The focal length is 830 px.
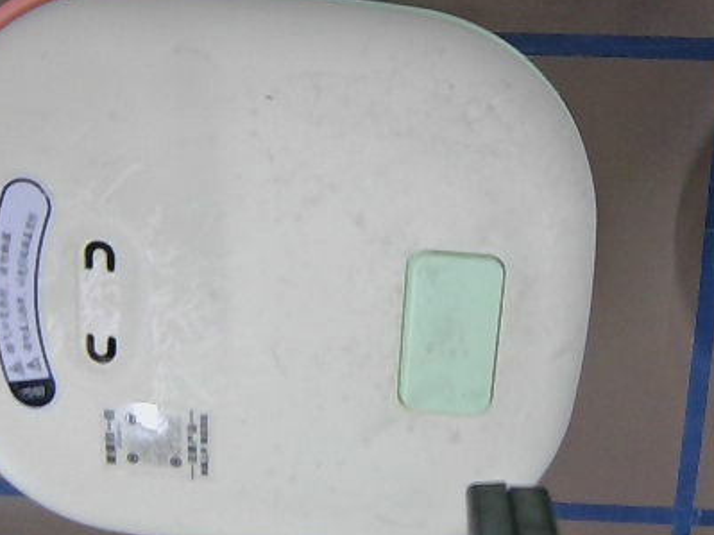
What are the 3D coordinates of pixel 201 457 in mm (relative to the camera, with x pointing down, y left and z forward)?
(52, 42, 237)

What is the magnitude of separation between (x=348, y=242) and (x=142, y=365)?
0.216 feet

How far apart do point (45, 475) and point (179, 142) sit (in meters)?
0.10

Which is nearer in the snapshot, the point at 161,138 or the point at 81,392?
the point at 161,138

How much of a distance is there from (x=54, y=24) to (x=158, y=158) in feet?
0.14

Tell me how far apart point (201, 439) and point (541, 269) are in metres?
0.10

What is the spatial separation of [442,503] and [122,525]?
0.09 m

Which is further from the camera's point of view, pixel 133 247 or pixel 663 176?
pixel 663 176

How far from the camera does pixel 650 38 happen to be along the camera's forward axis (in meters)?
0.36

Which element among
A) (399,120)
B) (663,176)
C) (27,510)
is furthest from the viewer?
(27,510)

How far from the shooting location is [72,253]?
22.4cm

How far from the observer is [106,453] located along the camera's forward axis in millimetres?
240

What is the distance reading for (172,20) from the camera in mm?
212

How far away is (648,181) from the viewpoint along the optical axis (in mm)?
380

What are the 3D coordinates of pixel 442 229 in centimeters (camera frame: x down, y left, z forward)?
(-1.0, -2.2, 21.0)

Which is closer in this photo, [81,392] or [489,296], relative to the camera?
[489,296]

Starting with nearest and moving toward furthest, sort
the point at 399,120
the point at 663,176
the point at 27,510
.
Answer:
the point at 399,120 < the point at 663,176 < the point at 27,510

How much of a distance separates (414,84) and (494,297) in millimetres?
59

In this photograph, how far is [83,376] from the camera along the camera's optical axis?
234mm

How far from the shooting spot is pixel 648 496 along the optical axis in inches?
16.74

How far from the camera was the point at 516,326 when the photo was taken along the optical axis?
21.7 cm

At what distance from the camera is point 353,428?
0.23 m

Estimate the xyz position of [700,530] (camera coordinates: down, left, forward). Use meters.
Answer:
(0.140, -0.181, 0.426)
